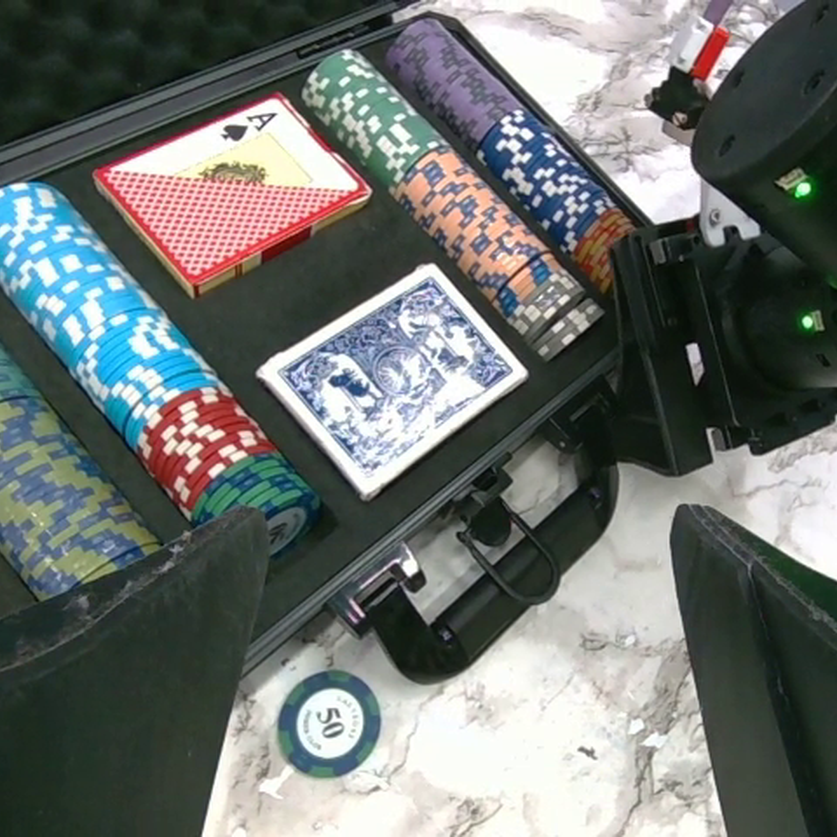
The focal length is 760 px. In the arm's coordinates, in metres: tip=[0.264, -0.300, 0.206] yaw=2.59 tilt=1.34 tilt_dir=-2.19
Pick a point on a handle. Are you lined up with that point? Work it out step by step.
Handle: pixel (433, 649)
Going straight down, the gripper lands at: (351, 668)
Gap right in the picture ≈ 0.028 m
Gap up in the picture ≈ 0.006 m
Picture right, in the arm's axes = (cos(yaw), sin(yaw)) = (cos(2.59), sin(2.59)) = (-0.852, 0.524)
Picture up, in the arm's axes = (-sin(yaw), cos(yaw)) = (-0.524, -0.852)
Move = gap right × picture right + gap up × picture up = 0.028 × (-0.852, 0.524) + 0.006 × (-0.524, -0.852) = (-0.027, 0.010) m
Goal = tip + move = (0.264, -0.300) + (-0.027, 0.010) = (0.237, -0.290) m
Distance to move = √((-0.027)² + 0.010²) = 0.029 m
Lined up (within 0.02 m)? 0.029 ≥ 0.02, so no
